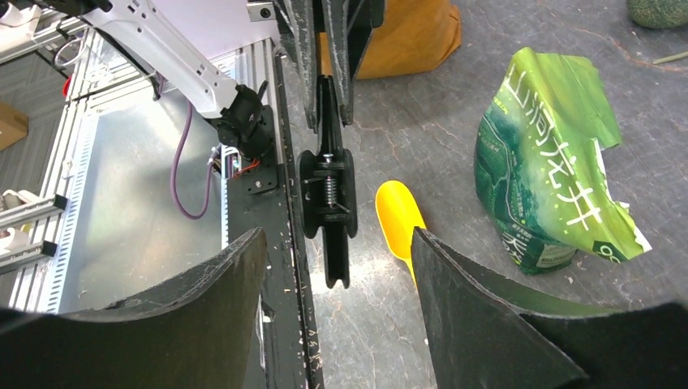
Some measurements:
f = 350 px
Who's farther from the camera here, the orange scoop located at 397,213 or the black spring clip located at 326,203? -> the orange scoop
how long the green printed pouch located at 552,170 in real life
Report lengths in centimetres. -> ~24.8 centimetres
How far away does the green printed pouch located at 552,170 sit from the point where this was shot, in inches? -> ~13.9 inches
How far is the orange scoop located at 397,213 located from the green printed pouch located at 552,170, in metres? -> ~0.207 metres
